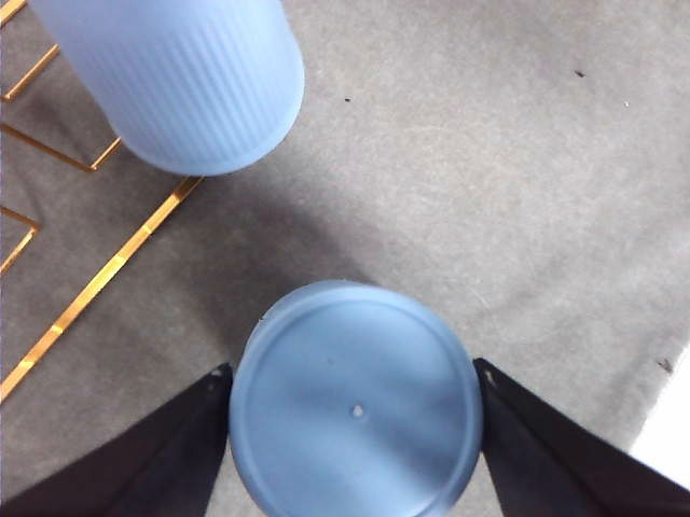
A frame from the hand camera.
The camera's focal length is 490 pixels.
[request] At what distance from the camera does the spot at pixel x=100, y=213 appear? A rough figure will do.
[reply] 9 inches
[request] Looking at this photo, what's the depth of the spot at pixel x=530, y=136? A rough figure will do.
[reply] 10 inches
[request] closest to cam between the spot at pixel x=244, y=150 and the spot at pixel x=459, y=428?
[reply] The spot at pixel x=459, y=428
